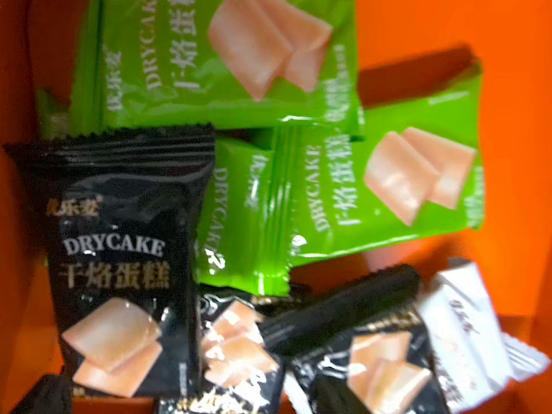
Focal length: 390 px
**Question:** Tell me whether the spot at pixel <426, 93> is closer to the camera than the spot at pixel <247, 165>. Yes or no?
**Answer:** No

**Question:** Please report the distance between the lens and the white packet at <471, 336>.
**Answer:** 153 mm

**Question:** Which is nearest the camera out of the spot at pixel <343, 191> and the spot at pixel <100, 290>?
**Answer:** The spot at pixel <100, 290>

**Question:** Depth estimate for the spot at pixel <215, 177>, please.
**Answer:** 109 mm

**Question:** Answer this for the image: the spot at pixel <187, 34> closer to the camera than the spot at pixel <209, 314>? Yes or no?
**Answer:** Yes

